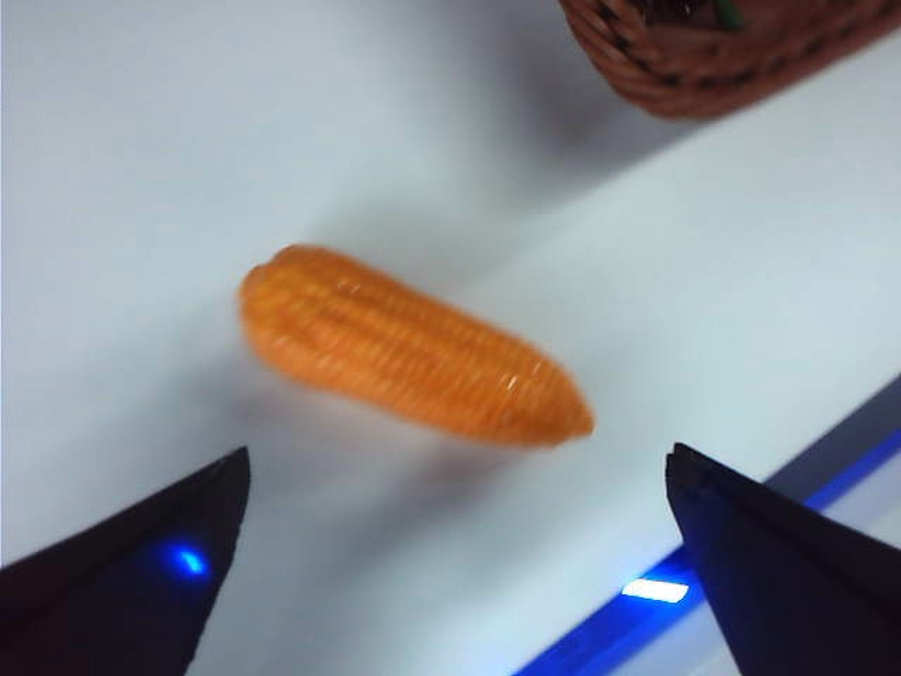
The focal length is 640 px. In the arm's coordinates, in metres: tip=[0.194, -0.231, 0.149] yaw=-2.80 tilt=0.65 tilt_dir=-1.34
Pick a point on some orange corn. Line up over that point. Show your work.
Orange corn: pixel (348, 331)
Going straight down, the gripper lands at: (435, 497)
Offset right in the image: about -0.032 m
Offset up in the image: about 0.052 m
Image right, in the arm's axes = (cos(yaw), sin(yaw)) = (cos(-2.80), sin(-2.80)) = (-0.942, -0.335)
Image up, in the arm's axes = (-sin(yaw), cos(yaw)) = (0.335, -0.942)
Move = offset right * image right + offset up * image up = -0.032 * (-0.942, -0.335) + 0.052 * (0.335, -0.942) = (0.048, -0.038) m
Target = tip + move = (0.194, -0.231) + (0.048, -0.038) = (0.242, -0.269) m
Distance to move = sqrt(0.048^2 + (-0.038)^2) = 0.061 m
Lined up already (within 0.02 m)? 0.061 >= 0.02, so no
